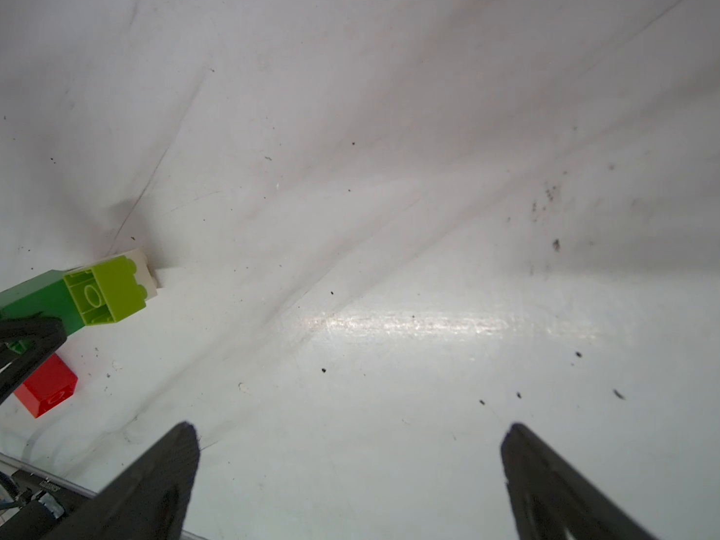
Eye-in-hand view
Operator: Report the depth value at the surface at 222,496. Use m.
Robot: 0.281m.
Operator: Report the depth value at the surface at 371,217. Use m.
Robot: 0.149m.
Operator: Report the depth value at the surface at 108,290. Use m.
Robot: 0.178m.
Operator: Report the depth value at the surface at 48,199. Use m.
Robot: 0.230m.
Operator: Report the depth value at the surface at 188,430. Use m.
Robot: 0.092m.
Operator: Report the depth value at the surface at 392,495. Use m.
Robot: 0.205m.
